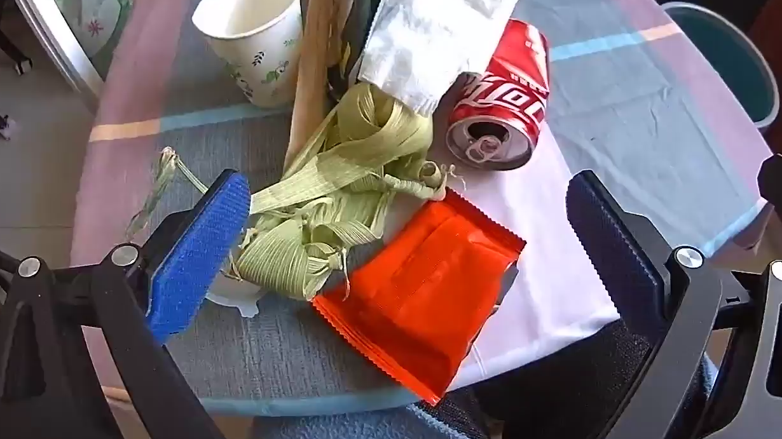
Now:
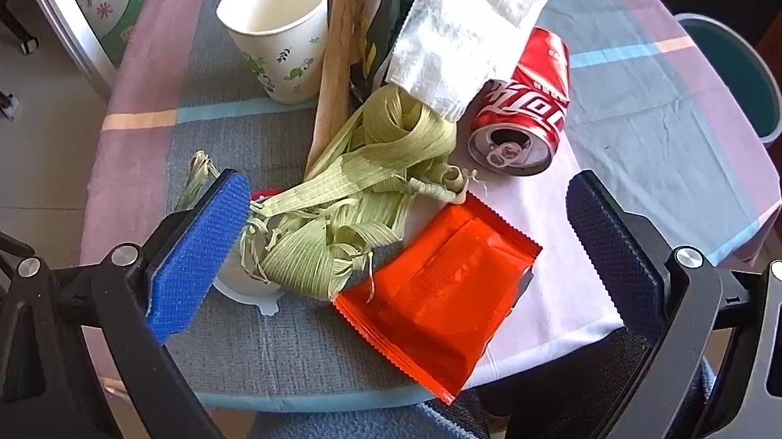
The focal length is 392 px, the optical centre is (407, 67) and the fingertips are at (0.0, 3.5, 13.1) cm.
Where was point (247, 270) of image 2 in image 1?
[224, 270]
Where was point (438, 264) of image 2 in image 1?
[418, 262]
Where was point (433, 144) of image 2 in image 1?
[408, 140]
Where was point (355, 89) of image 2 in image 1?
[332, 90]
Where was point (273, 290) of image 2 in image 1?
[253, 291]
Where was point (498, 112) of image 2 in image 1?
[473, 105]
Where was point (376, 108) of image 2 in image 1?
[350, 107]
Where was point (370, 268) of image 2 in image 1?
[345, 266]
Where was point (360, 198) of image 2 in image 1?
[339, 197]
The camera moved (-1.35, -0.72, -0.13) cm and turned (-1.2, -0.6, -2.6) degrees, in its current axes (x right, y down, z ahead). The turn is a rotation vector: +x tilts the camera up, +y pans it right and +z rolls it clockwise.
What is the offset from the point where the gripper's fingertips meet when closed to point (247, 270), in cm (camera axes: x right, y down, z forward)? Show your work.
Same point in image 1: (224, 270)
Lens distortion: too large to triangulate
Estimated depth: about 15.9 cm
Right of the camera: about -7.7 cm
Down from the camera: about 9.8 cm
From the fingertips = (right, down, depth) - fingertips = (-7.7, 9.8, 15.9) - (0.0, 3.5, 13.1) = (-7.7, 6.3, 2.8) cm
Between the fingers? no
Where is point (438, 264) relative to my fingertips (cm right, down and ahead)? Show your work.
Same point in image 1: (418, 262)
Lens distortion: too large to triangulate
Estimated depth: about 18.7 cm
Right of the camera: about 1.6 cm
Down from the camera: about 10.4 cm
From the fingertips = (right, down, depth) - fingertips = (1.6, 10.4, 18.7) - (0.0, 3.5, 13.1) = (1.6, 6.9, 5.6) cm
Between the fingers? no
